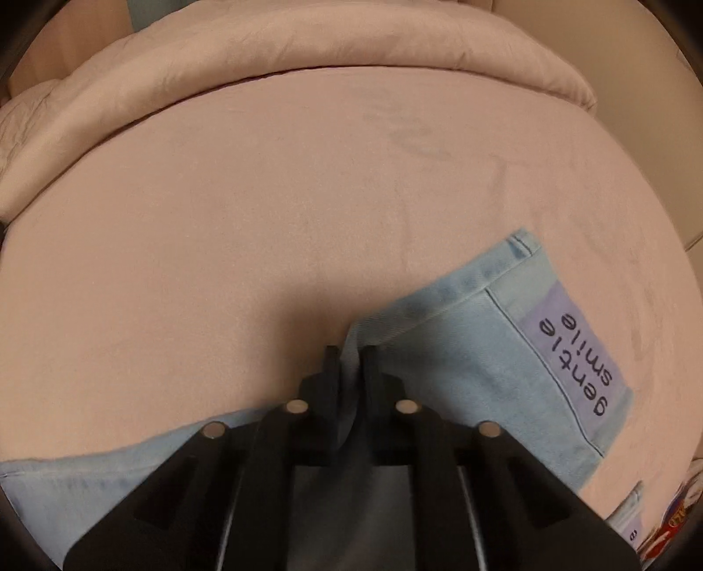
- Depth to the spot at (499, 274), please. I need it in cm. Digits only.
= 13.0
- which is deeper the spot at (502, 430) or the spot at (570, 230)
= spot at (570, 230)
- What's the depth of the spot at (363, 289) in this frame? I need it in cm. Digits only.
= 12.6
